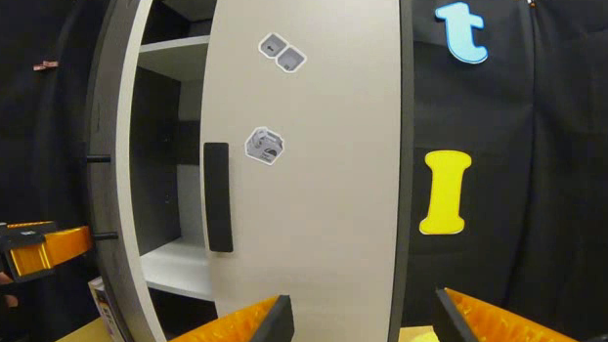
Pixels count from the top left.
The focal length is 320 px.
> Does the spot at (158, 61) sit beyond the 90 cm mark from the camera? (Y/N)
N.
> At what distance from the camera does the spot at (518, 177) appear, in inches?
35.9 in.
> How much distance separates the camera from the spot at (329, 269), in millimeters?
391 mm.
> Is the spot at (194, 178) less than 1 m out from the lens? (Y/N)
Y.
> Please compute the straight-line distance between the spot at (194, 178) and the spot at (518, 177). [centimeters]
102.8 cm.
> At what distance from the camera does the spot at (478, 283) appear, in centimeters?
95.8 cm.
